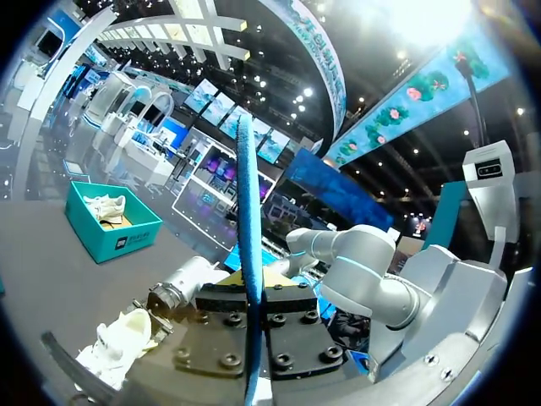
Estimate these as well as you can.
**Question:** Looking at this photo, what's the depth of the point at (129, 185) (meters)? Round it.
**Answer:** 2.78 m

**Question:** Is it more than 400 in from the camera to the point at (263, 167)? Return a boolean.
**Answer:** false

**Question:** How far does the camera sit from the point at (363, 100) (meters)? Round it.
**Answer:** 3.72 m

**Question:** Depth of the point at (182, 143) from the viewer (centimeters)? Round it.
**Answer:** 631 cm

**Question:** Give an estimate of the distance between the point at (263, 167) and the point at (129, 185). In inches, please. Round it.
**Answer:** 198 in

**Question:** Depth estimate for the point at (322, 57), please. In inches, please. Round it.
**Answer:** 109 in

